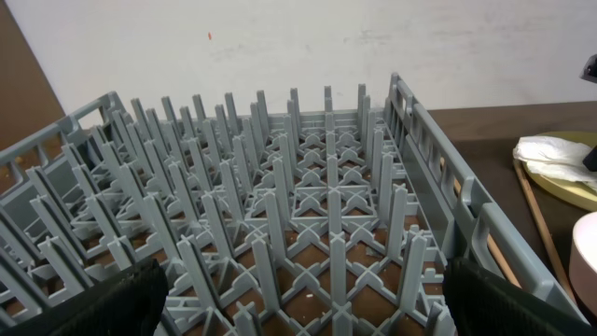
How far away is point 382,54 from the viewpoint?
0.544 m

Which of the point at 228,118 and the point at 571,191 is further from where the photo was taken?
the point at 228,118

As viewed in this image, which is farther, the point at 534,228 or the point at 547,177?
the point at 547,177

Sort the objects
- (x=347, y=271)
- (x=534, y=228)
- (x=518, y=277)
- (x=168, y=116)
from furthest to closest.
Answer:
(x=168, y=116), (x=534, y=228), (x=347, y=271), (x=518, y=277)

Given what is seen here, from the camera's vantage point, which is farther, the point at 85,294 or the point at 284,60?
the point at 284,60

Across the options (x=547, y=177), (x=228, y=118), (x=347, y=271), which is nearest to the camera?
(x=347, y=271)

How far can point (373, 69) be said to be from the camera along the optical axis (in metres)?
0.558

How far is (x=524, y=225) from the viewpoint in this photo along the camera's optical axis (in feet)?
1.029

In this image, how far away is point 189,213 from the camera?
1.079 feet

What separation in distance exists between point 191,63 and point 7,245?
0.387 meters

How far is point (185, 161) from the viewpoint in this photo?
0.436m

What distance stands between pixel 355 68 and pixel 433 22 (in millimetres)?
148

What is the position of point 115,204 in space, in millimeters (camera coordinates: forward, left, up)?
(389, 240, -47)

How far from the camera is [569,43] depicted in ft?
1.714

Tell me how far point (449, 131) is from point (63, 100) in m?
0.745

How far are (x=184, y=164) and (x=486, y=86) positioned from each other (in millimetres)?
553

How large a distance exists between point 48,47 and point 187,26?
27.4 cm

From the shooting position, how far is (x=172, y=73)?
575 millimetres

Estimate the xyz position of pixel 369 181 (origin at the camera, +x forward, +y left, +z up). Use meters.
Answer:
(0.393, -0.089, -0.017)

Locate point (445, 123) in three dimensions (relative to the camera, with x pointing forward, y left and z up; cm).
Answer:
(53.6, -25.6, 7.9)

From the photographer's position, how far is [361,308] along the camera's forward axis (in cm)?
24.8

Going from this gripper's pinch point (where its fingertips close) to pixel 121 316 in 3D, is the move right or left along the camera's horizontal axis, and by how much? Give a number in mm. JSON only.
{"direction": "left", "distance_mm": 45}

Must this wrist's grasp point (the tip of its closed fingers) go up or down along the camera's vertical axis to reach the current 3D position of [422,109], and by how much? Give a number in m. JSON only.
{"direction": "up", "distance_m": 0.101}

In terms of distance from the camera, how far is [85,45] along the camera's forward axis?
0.554m

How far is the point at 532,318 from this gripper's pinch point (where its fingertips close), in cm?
5.9

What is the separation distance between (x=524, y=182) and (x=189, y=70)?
56.4 centimetres

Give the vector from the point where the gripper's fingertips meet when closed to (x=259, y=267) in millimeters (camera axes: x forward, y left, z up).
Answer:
(119, 28, -36)
